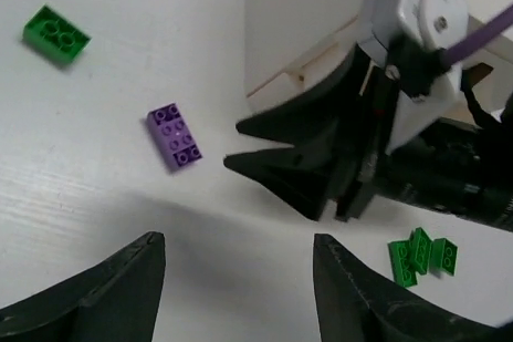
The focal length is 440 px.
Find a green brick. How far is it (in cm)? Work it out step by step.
Pixel: (443, 252)
Opposite edges: (442, 270), (445, 239)
Apparent size = √((445 - 442)² + (270 - 239)²) = 31 px
Actual size ≈ 4.5 cm
Depth = focal length · actual size / apparent size = 440 · 4.5 / 31 = 63.9 cm
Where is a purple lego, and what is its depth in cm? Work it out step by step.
Pixel: (176, 144)
Opposite edges: (158, 109), (186, 164)
Apparent size = √((186 - 158)² + (164 - 109)²) = 62 px
Actual size ≈ 6.1 cm
Depth = focal length · actual size / apparent size = 440 · 6.1 / 62 = 43.3 cm
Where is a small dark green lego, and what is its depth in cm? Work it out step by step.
Pixel: (48, 33)
Opposite edges: (42, 53), (66, 21)
Apparent size = √((66 - 42)² + (53 - 21)²) = 40 px
Actual size ≈ 3.7 cm
Depth = focal length · actual size / apparent size = 440 · 3.7 / 40 = 40.7 cm
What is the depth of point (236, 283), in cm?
46.1
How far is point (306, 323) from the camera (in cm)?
49.9
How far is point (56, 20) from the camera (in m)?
0.397
